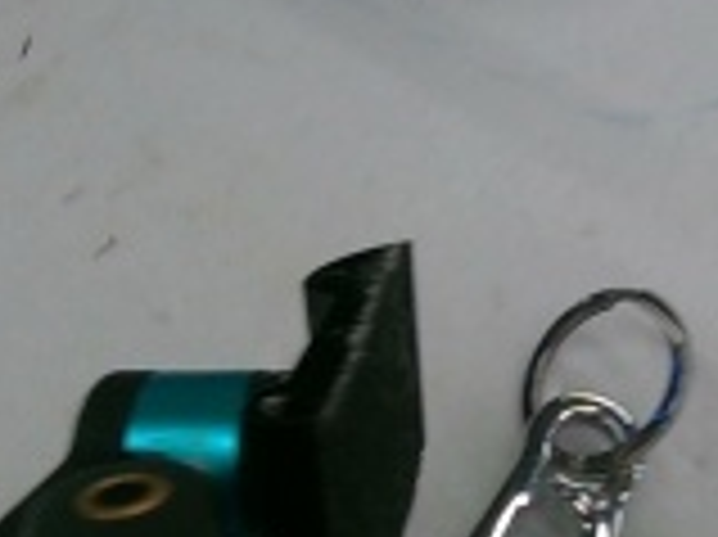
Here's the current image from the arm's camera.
Relative to the camera, point x=196, y=47 sits at a depth of 8.4 in.
Relative to the camera, point x=33, y=417 sits at a depth of 6.5 in.
Relative to the camera, point x=702, y=268 sits at a depth of 6.4 in.
Relative to the camera, point x=291, y=160 sits at a depth of 7.5 in.
Relative to the camera, point x=548, y=33 sits at a depth of 8.0 in.
